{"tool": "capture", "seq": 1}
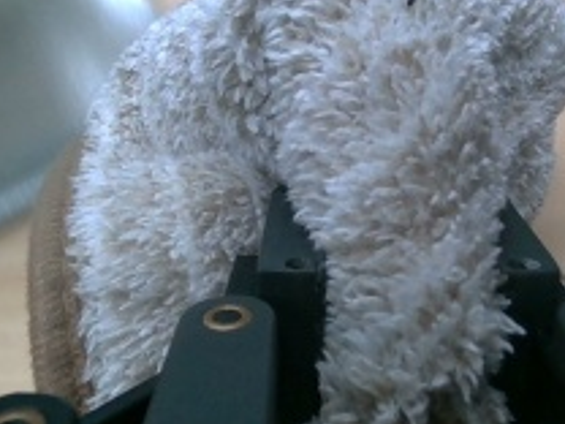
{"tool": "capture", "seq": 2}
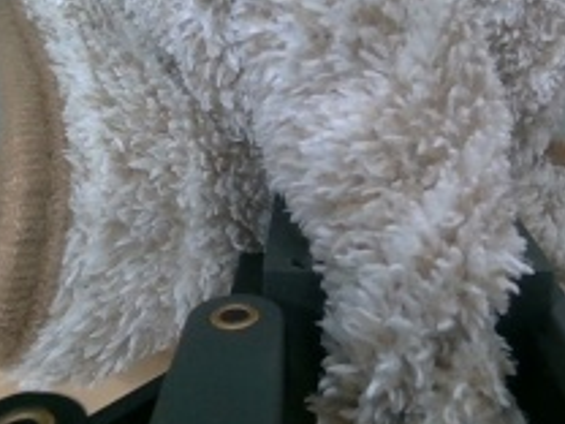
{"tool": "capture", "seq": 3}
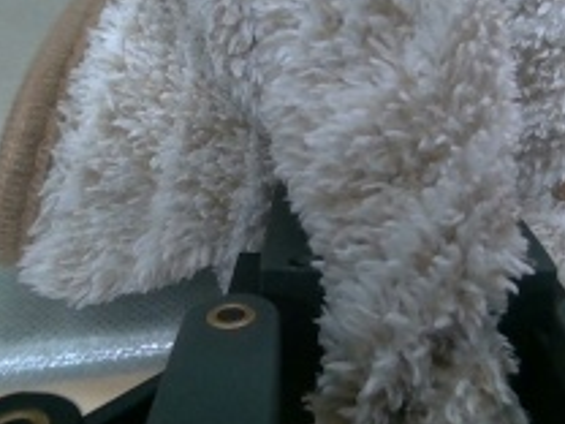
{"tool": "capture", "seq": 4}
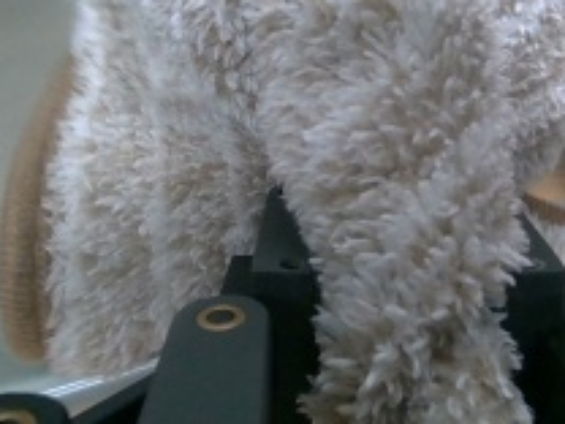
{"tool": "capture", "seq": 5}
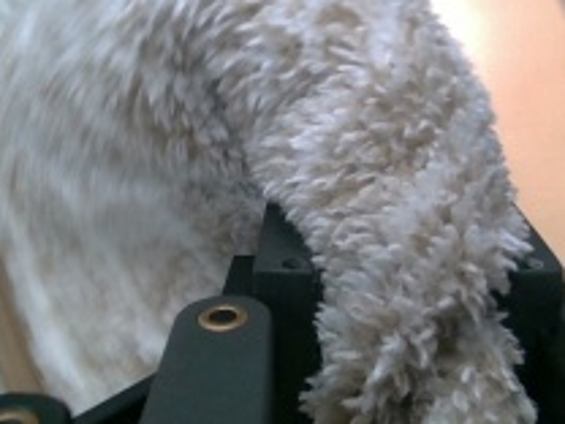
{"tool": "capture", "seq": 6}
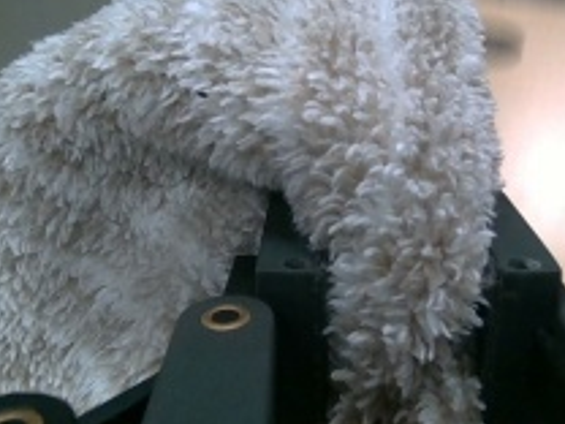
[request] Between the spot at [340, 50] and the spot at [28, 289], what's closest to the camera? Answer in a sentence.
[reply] From the camera's viewpoint, the closer of the spot at [340, 50] and the spot at [28, 289] is the spot at [340, 50].
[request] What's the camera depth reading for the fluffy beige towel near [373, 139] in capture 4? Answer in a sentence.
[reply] The distance between the camera and the fluffy beige towel near [373, 139] in capture 4 comes out to 3.1 inches.
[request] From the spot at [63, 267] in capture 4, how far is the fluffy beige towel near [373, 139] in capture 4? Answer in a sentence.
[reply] distance from the spot at [63, 267] in capture 4 to the fluffy beige towel near [373, 139] in capture 4 is roughly 2.4 inches
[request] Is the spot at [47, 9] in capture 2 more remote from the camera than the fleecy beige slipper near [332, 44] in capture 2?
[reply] Yes.
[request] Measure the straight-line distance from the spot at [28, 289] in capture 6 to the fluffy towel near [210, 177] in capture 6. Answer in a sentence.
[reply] A string stretched from the spot at [28, 289] in capture 6 to the fluffy towel near [210, 177] in capture 6 would measure 1.6 inches.
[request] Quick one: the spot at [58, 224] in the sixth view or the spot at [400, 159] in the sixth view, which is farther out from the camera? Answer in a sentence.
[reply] Checking the spot at [400, 159] in the sixth view against the spot at [58, 224] in the sixth view, the farther from the camera turns out to be the spot at [58, 224] in the sixth view.
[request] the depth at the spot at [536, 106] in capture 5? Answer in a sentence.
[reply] Measured from the camera, the spot at [536, 106] in capture 5 is 9.2 inches away.
